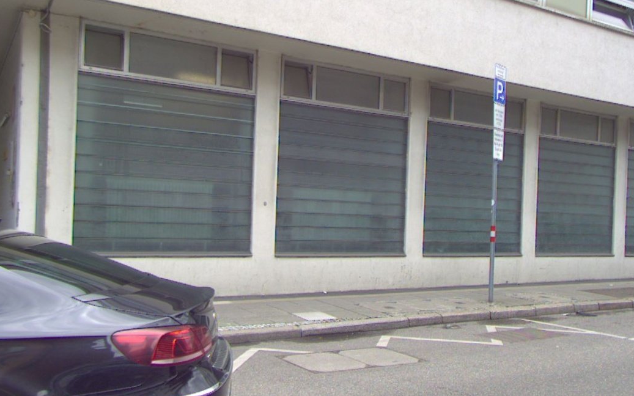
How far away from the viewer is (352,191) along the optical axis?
1171cm

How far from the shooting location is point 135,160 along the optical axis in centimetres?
921

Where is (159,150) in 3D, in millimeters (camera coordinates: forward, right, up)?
(9448, -2504, 734)

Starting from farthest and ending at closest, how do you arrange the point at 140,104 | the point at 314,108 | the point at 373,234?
the point at 373,234, the point at 314,108, the point at 140,104

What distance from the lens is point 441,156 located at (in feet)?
41.2

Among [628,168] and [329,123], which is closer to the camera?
[329,123]

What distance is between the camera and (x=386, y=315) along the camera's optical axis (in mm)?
8629

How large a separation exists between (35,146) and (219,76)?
3183 mm

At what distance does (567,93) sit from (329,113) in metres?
5.85

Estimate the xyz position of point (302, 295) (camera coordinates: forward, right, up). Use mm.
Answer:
(10240, -261, -1603)

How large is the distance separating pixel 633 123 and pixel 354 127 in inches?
358

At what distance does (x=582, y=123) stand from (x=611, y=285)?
4149 mm

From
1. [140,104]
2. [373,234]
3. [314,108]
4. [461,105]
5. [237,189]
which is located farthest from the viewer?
[461,105]

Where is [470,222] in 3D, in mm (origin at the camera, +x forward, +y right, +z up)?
(13165, 3295, -523)

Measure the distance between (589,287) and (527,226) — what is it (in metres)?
1.99

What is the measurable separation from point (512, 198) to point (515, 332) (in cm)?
603

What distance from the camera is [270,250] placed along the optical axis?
1043 centimetres

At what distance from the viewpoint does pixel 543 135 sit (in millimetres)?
14414

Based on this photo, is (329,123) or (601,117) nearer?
(329,123)

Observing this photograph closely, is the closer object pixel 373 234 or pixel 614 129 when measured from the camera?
pixel 373 234

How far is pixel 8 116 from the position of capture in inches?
351

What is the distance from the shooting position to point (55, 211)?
336 inches

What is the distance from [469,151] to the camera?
13.1m
